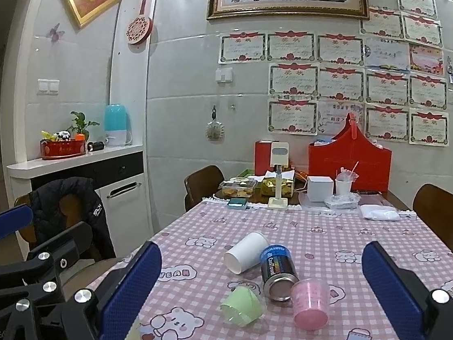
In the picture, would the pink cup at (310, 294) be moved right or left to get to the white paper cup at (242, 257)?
left
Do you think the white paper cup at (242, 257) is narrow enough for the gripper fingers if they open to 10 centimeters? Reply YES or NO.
YES
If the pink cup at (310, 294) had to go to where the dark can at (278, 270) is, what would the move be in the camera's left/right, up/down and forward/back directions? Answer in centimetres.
4.7 centimeters to the left; 2.1 centimeters up; 5.8 centimeters forward
